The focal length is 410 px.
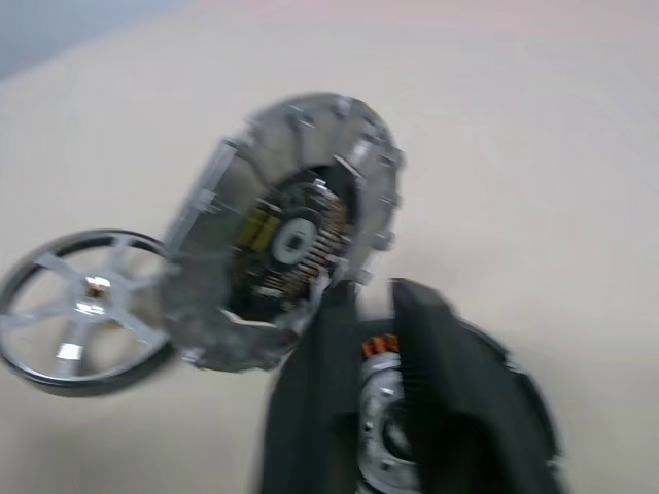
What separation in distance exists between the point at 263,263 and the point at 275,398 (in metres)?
0.041

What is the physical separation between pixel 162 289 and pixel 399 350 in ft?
0.163

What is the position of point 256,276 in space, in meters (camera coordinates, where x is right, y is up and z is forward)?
(-0.017, -0.007, 0.101)

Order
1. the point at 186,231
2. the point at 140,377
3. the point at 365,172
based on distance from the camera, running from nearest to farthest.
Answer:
the point at 186,231 → the point at 365,172 → the point at 140,377

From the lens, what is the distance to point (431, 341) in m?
0.071

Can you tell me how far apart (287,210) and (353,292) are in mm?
27

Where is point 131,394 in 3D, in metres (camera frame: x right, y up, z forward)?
(-0.085, -0.065, 0.177)

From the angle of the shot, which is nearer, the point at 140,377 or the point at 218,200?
the point at 218,200

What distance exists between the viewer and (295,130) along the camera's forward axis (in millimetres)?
86

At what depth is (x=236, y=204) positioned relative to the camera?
8.3cm

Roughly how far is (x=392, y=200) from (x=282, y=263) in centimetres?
3.8

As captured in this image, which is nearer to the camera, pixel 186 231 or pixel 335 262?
pixel 186 231

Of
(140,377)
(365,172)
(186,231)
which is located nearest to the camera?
(186,231)

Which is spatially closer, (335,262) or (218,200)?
(218,200)

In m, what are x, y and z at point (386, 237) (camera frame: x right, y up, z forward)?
(0.019, 0.003, 0.125)

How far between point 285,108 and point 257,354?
0.214 ft

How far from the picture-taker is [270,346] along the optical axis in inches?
4.44

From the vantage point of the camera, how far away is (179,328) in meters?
0.085

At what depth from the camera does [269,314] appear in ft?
0.365

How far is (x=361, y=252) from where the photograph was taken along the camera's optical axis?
121 mm

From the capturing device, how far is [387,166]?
112mm

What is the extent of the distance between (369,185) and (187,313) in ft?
0.187

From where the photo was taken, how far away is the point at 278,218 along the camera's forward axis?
3.75 inches
